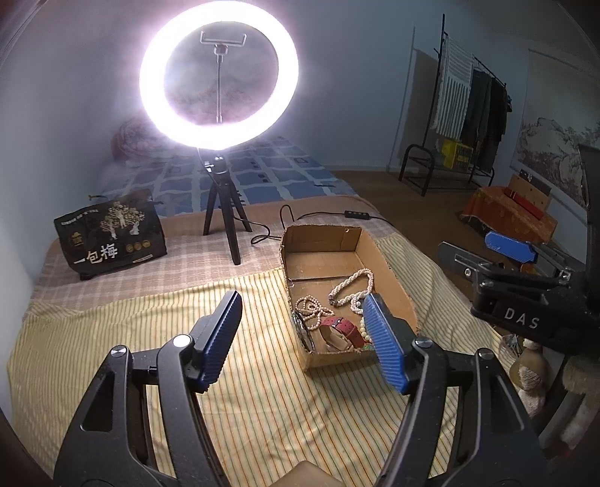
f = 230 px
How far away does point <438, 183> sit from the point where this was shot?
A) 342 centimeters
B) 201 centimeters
B) 201 centimeters
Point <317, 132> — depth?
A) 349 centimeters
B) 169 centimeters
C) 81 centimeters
B) 169 centimeters
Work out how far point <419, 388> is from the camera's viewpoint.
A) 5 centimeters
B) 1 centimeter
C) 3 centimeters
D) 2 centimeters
A) 5 centimeters
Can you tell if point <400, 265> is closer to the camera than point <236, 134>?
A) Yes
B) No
B) No
